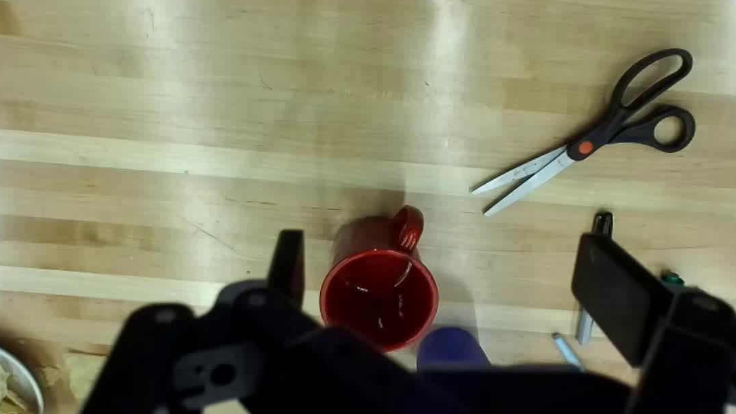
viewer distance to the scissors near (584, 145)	41.6 cm
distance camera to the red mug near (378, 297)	44.9 cm
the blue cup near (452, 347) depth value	45.4 cm
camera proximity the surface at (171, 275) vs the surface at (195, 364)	The surface at (195, 364)
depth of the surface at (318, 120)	41.7 cm
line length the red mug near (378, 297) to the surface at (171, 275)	19.5 cm
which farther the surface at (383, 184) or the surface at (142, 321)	The surface at (383, 184)
